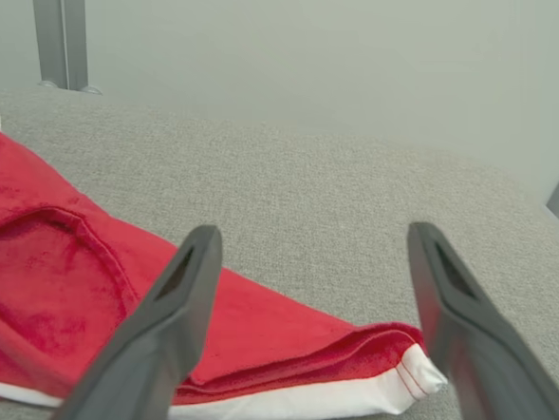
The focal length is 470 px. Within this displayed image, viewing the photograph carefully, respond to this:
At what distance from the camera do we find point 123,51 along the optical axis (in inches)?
29.92

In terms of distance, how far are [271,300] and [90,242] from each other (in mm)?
93

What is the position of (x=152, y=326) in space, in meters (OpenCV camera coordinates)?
(-0.021, 0.019, 0.079)

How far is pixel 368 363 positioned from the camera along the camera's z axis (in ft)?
0.74

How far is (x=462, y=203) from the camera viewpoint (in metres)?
0.41

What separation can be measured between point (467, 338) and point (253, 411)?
0.15 metres

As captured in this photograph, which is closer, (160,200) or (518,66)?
(160,200)

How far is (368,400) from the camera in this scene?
8.54 inches

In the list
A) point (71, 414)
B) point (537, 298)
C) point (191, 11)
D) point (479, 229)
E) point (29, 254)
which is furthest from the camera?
point (191, 11)

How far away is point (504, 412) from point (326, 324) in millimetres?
173

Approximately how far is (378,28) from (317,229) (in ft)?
1.79

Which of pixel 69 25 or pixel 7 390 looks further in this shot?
pixel 69 25

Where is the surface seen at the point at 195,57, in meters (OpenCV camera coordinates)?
(-0.136, -0.250, 0.769)

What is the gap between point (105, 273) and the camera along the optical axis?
0.760 feet

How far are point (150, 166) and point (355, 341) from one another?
0.21 metres

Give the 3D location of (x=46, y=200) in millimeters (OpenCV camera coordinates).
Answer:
(-107, -5, 220)

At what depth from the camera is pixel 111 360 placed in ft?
0.24

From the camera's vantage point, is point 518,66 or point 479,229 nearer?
point 479,229

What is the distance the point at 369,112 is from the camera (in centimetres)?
83.5

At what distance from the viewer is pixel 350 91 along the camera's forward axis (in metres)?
0.81

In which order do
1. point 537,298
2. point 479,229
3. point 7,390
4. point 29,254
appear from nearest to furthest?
point 7,390, point 29,254, point 537,298, point 479,229

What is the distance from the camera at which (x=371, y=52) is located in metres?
0.78

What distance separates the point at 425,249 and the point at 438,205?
317mm
